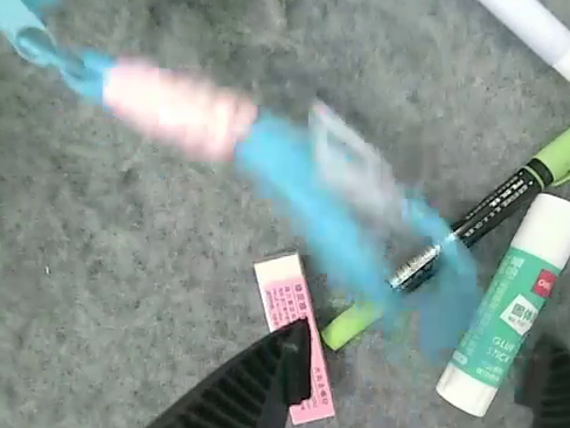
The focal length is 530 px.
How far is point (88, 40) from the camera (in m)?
0.180
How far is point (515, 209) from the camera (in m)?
0.193
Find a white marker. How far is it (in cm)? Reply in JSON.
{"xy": [526, 22], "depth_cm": 18.3}
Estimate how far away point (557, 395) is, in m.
0.103
